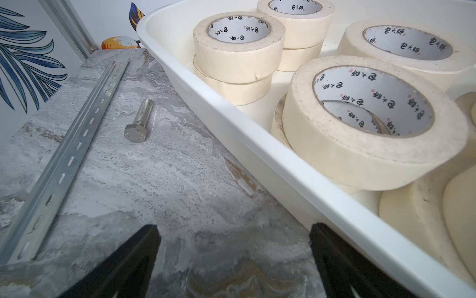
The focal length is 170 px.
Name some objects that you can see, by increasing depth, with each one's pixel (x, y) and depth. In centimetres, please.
masking tape roll: [427, 129], 10.1 cm
masking tape roll: [356, 117], 15.6 cm
masking tape roll: [238, 47], 17.5 cm
metal DIN rail: [54, 168], 18.2 cm
silver hex bolt: [136, 132], 19.1 cm
masking tape roll: [306, 23], 21.0 cm
masking tape roll: [240, 94], 21.1 cm

